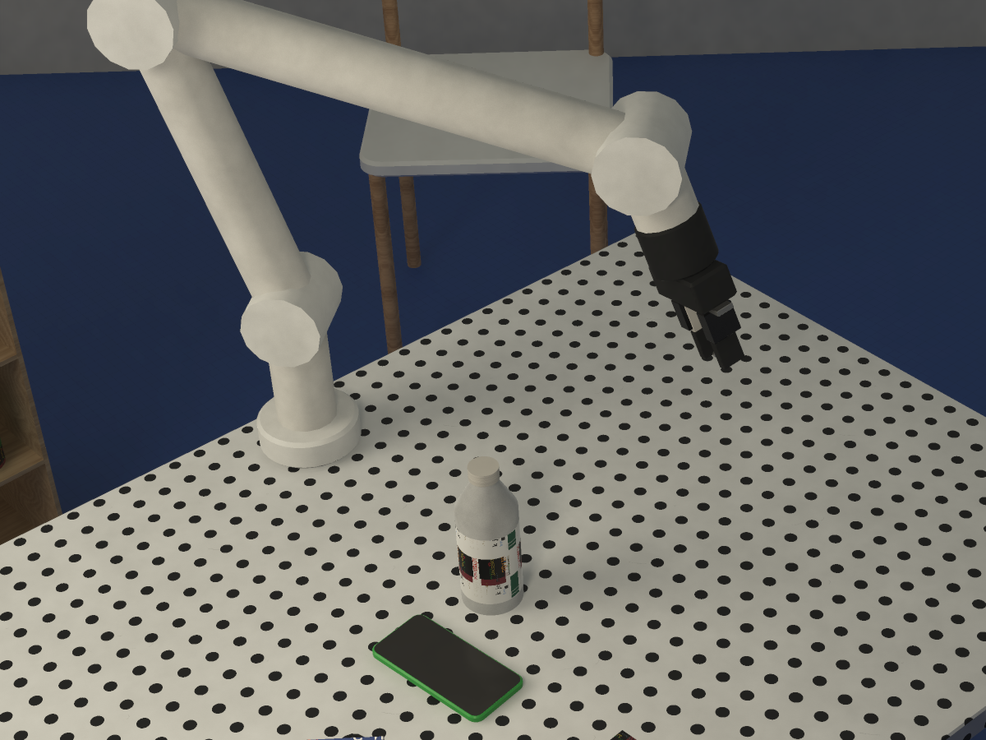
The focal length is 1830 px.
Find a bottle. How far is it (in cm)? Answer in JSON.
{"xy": [488, 541], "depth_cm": 172.6}
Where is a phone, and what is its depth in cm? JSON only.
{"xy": [448, 668], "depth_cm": 171.6}
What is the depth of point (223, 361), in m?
3.477
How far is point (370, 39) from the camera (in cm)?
173.5
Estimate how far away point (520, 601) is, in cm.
179.4
